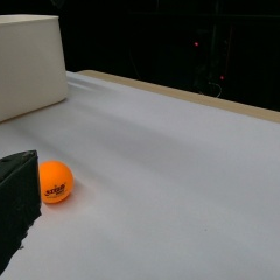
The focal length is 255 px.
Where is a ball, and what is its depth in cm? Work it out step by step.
Pixel: (55, 181)
Opposite edges: (55, 161), (58, 202)
Size in the image = sqrt((58 - 55)**2 + (202 - 161)**2) = 41 px
Physical size ~ 3.8 cm
Depth = focal length * physical size / size in the image = 255 * 3.8 / 41 = 23.6 cm
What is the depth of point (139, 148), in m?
0.331
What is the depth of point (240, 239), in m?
0.203
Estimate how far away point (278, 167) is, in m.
0.282
